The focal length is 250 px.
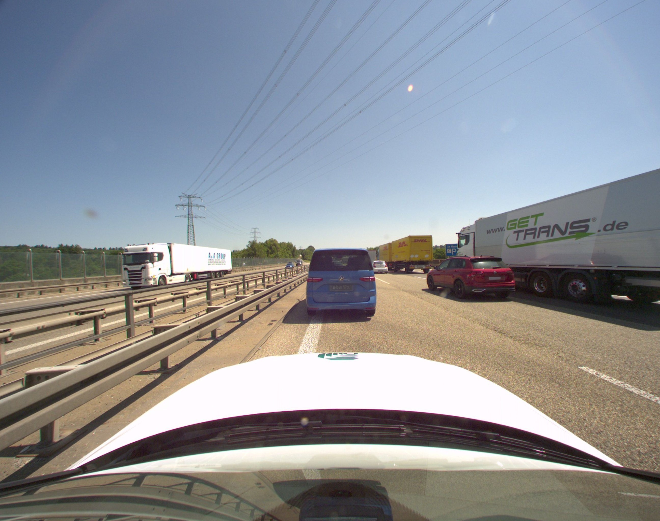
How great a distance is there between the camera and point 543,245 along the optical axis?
934 cm

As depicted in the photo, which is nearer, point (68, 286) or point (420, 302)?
point (420, 302)

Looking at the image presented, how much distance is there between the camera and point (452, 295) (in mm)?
10211

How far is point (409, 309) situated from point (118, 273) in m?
33.2

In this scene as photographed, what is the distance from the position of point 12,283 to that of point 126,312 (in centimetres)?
2255

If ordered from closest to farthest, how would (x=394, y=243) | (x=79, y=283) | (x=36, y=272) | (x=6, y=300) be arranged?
(x=6, y=300), (x=36, y=272), (x=79, y=283), (x=394, y=243)

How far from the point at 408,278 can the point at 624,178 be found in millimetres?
13216

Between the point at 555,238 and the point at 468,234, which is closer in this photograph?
the point at 555,238

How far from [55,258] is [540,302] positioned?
33258 mm

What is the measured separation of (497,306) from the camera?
25.5ft

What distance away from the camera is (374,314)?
6498 mm

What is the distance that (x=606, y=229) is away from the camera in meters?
7.24

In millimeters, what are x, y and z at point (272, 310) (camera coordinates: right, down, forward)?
(-1817, 1498, 7234)

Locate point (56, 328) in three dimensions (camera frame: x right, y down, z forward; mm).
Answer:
(-4811, 1181, 4268)

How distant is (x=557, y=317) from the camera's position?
20.4ft

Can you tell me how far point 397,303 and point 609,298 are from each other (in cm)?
634

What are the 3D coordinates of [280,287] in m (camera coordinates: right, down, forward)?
(-1.96, 1.02, 8.99)

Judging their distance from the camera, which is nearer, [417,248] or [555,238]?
[555,238]

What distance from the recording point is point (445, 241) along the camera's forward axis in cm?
3576

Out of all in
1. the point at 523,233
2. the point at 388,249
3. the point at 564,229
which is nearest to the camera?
the point at 564,229

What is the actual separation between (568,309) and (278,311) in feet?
26.9

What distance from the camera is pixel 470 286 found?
350 inches

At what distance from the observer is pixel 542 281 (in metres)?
9.81
